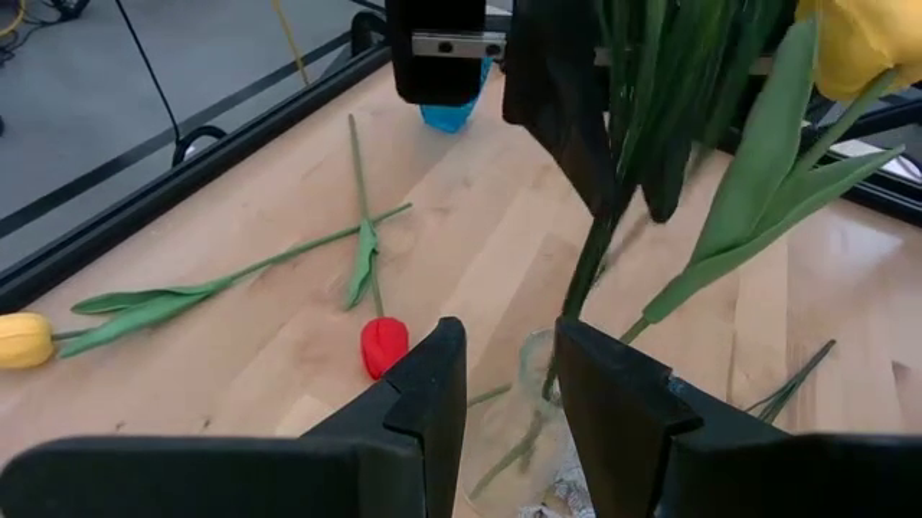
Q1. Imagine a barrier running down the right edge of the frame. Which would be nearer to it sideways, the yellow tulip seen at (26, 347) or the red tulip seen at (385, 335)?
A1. The red tulip

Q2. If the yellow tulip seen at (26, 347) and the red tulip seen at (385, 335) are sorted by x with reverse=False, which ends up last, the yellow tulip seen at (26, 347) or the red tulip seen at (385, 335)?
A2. The red tulip

